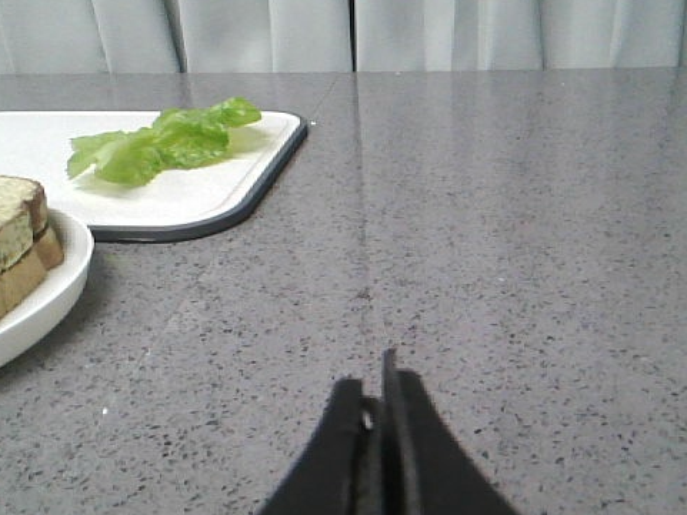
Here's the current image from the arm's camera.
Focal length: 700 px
The along-axis distance from the fingertips to the lettuce works out to 37.8 cm.
Measured sideways from the fingers, the position of the lettuce is 14.5 cm left.
